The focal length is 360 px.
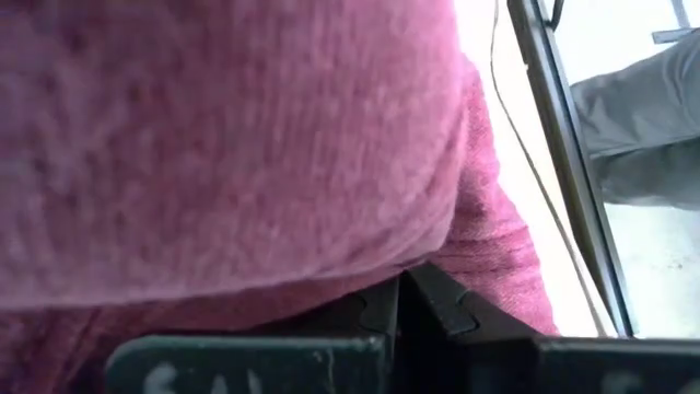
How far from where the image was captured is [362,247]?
0.08 m

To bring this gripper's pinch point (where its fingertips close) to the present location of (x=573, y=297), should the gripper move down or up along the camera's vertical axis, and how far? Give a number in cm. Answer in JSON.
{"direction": "down", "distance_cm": 5.3}

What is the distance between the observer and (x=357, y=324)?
0.06m

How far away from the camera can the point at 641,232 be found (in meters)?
1.49

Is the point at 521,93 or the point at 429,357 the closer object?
the point at 429,357

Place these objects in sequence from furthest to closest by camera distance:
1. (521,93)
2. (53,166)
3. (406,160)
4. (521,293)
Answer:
(521,93) → (521,293) → (406,160) → (53,166)

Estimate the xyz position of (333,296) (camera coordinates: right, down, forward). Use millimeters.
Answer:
(-4, 20, 73)

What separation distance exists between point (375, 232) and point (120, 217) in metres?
0.05

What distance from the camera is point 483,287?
0.363ft

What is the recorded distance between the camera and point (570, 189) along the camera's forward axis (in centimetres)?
27.7

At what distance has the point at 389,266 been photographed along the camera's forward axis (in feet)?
0.28

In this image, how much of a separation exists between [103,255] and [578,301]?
0.985 ft

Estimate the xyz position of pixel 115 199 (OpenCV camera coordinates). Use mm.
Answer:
(-43, 0, 64)

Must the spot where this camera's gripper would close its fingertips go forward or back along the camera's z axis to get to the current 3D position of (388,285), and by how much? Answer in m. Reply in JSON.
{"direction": "back", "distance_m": 0.031}

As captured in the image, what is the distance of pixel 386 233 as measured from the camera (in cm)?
8.2

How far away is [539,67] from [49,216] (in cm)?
31.5

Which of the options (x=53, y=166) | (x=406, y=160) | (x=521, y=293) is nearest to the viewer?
(x=53, y=166)

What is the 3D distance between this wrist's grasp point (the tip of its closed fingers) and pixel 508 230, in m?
0.04

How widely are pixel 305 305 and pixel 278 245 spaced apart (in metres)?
0.01

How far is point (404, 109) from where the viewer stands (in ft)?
0.27

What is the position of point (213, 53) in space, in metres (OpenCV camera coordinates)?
(-0.025, -0.027, 0.064)

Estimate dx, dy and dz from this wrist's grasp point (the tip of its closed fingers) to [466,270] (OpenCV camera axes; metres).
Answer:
(0.025, 0.003, 0.001)

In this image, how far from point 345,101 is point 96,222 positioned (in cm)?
5.2

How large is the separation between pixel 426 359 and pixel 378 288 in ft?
0.06

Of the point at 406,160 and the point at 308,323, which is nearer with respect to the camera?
the point at 308,323

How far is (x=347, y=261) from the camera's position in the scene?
7.8cm
